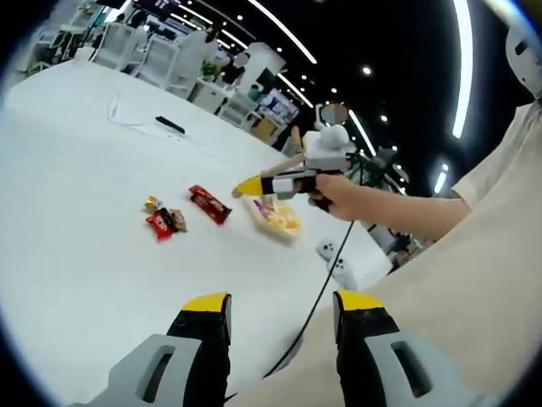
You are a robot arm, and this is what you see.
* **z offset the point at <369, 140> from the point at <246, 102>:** 81.2 inches
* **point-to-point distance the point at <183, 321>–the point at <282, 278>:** 13.0 inches
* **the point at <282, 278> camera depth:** 14.9 inches
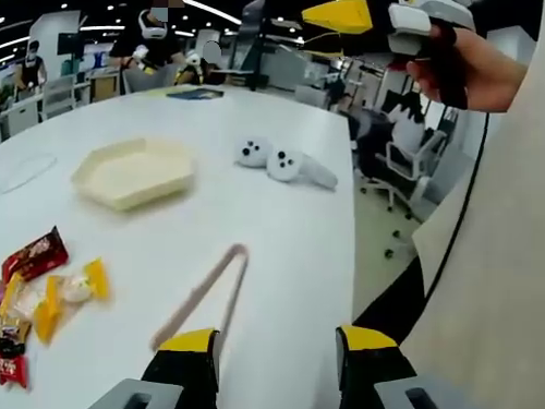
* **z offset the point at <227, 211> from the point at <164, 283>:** 4.6 inches
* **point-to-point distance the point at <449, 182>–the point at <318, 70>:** 185.7 inches
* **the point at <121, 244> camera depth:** 8.5 inches
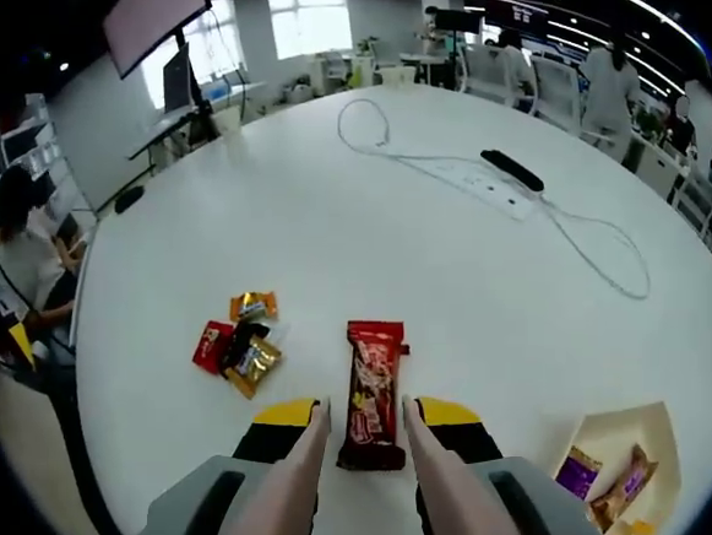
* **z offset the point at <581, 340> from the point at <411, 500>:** 1.8 inches
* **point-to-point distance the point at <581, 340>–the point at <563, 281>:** 2.5 inches
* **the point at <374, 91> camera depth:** 29.3 inches
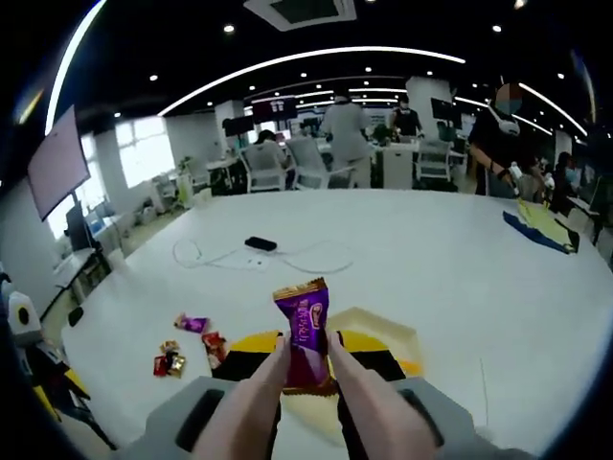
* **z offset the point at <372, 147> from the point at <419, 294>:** 85.5 inches
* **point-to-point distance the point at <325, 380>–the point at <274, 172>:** 82.9 inches
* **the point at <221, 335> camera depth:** 12.7 inches
